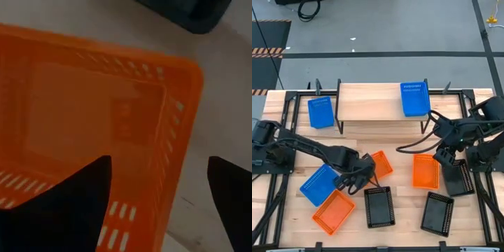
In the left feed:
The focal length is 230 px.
How much more forward travel do the fingers need to be level with the orange basket near 52,119? Answer in mm. Just the number. 61
Does the orange basket near 52,119 appear on the left or right relative to the tool tip? left
